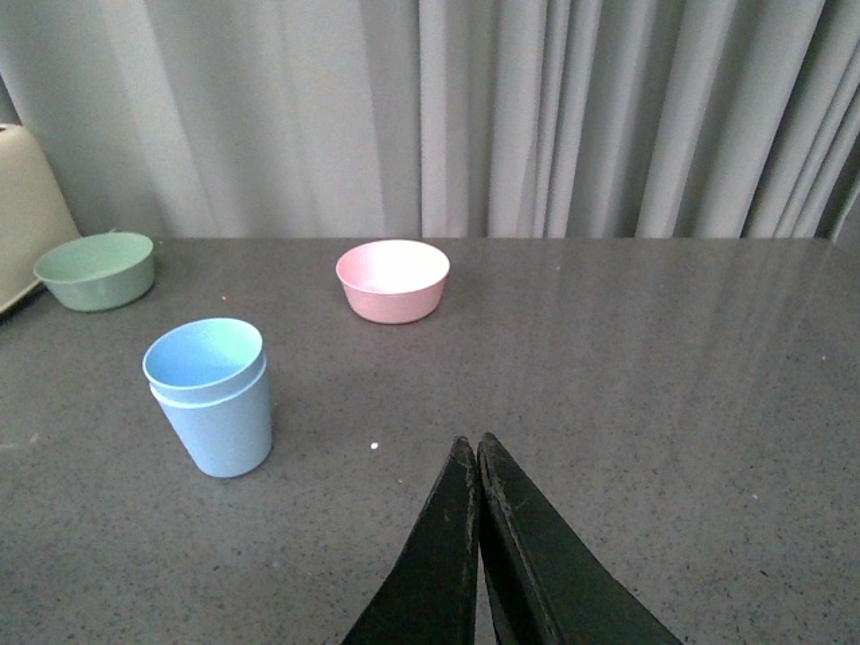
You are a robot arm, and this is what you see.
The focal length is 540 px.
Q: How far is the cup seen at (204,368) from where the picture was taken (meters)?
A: 0.395 meters, roughly.
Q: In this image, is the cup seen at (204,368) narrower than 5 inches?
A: yes
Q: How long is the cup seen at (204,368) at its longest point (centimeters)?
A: Looks like 11.4 centimeters.
